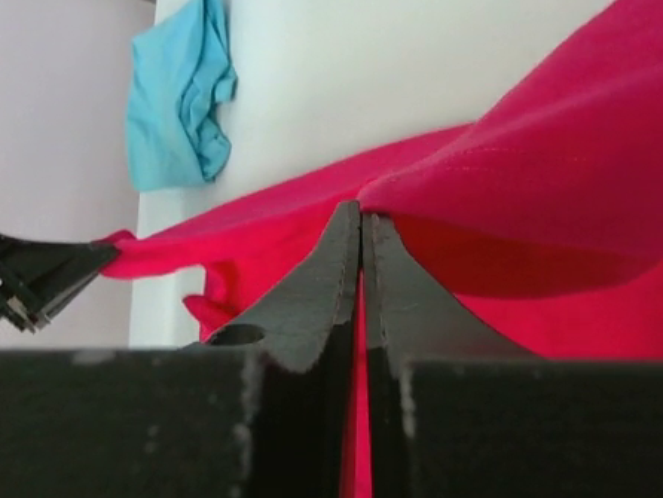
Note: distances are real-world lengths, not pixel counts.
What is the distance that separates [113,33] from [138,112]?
24.9 centimetres

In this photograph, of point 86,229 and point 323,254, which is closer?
point 323,254

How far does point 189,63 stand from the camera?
2.029 ft

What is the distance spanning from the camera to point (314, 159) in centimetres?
47.4

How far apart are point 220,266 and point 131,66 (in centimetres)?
47.6

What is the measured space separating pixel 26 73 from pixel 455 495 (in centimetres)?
93.5

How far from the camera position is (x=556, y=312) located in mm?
276

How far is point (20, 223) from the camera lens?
82.3 cm

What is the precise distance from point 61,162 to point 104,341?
27.0 cm

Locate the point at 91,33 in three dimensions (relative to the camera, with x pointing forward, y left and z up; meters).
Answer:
(0.869, 0.360, 0.324)

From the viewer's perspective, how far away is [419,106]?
1.185 ft

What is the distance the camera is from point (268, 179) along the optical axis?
0.54m

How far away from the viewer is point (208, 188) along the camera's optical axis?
0.65m

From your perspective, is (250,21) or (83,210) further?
(83,210)

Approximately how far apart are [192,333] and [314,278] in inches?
23.70

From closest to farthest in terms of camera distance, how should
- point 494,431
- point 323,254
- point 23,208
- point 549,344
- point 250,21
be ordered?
1. point 494,431
2. point 323,254
3. point 549,344
4. point 250,21
5. point 23,208

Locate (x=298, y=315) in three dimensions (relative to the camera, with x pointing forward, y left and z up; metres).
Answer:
(0.079, 0.004, -0.009)

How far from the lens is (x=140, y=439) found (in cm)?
3.4

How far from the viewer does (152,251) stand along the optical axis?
0.51 meters

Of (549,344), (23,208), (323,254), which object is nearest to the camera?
(323,254)

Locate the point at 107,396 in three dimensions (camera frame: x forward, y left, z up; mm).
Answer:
(35, 13, -9)

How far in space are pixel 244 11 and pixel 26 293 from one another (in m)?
0.34

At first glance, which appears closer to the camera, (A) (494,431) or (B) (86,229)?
(A) (494,431)
